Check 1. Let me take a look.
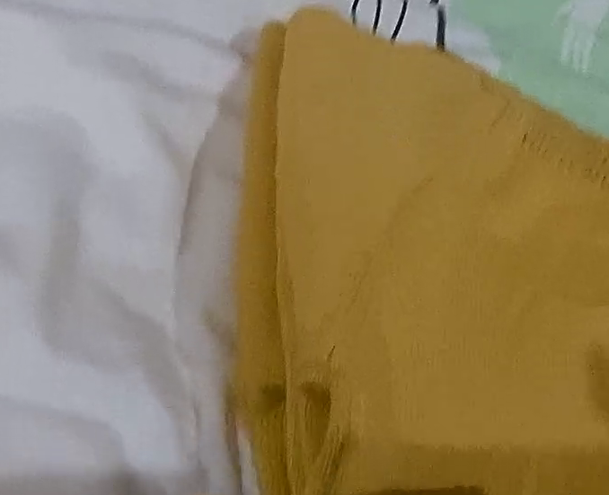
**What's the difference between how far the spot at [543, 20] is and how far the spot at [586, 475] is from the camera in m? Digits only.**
0.168

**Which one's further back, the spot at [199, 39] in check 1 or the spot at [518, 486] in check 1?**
spot at [199, 39] in check 1

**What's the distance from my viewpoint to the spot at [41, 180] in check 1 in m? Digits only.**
0.170

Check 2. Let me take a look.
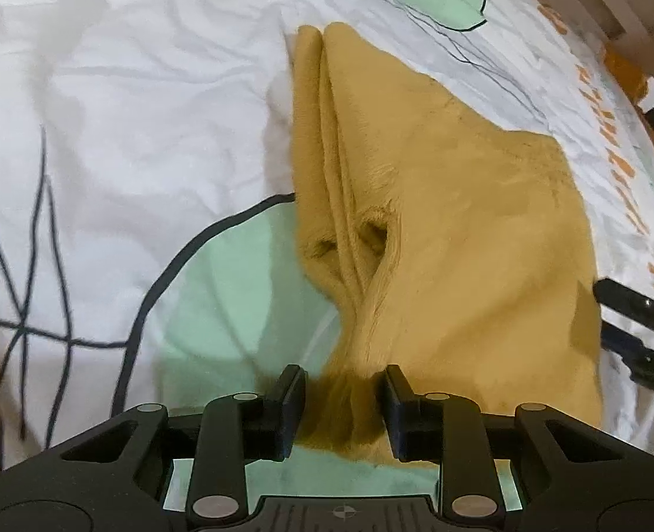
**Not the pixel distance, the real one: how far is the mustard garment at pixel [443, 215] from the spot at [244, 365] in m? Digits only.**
0.095

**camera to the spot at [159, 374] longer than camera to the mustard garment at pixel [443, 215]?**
nope

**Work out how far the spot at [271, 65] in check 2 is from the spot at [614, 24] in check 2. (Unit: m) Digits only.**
1.364

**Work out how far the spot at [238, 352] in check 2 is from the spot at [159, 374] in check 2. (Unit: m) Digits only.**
0.026

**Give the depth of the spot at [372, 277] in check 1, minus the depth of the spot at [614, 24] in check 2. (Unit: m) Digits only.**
-0.802

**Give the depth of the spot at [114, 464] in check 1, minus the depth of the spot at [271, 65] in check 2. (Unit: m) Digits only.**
-0.063

